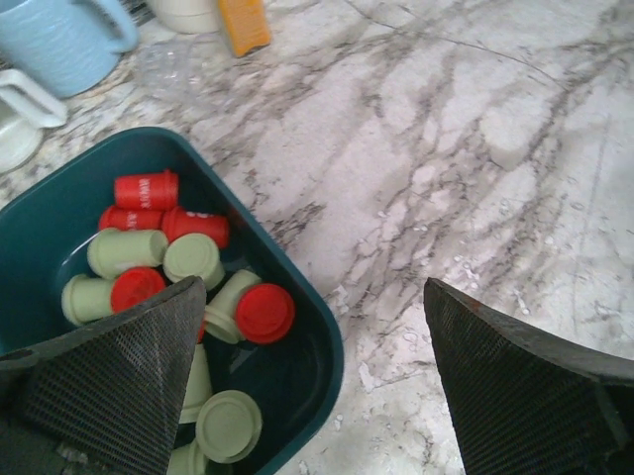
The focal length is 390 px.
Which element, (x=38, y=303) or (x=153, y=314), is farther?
(x=38, y=303)

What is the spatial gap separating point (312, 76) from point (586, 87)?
0.236 metres

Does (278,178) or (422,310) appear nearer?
(422,310)

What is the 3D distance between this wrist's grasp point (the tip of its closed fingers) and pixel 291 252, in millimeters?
142

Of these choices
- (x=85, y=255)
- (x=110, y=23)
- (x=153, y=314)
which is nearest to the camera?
(x=153, y=314)

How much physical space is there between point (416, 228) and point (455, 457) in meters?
0.150

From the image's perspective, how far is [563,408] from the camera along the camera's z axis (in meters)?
0.064

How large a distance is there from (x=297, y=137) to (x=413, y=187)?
0.110 metres

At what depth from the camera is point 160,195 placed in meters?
0.290

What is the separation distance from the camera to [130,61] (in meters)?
0.396

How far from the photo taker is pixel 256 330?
226 millimetres

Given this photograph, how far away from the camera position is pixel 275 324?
0.745ft

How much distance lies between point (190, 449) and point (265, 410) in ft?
0.160

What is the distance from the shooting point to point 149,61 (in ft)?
1.135

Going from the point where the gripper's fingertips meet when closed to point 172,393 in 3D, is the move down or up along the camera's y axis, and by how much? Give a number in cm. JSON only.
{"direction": "down", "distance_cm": 3.0}

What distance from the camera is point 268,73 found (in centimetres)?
37.3

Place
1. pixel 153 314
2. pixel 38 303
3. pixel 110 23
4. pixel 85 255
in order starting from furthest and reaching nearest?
pixel 110 23, pixel 85 255, pixel 38 303, pixel 153 314

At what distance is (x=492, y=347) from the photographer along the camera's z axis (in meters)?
0.091

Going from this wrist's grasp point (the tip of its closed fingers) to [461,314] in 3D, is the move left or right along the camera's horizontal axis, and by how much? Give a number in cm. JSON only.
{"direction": "right", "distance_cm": 4.8}

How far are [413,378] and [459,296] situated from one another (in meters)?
0.137

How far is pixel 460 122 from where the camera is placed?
1.057 ft

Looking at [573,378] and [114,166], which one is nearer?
[573,378]

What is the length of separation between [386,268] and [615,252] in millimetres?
156

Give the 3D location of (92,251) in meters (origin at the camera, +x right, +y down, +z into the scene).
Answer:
(-0.148, 0.008, 0.255)

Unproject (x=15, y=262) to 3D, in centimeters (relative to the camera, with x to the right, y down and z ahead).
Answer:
(-21.1, 1.7, 26.9)

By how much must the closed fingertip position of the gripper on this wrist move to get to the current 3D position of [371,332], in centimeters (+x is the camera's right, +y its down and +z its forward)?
(4.2, 4.2, 10.0)

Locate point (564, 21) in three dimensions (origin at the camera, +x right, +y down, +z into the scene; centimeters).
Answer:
(22.8, -20.1, 35.4)
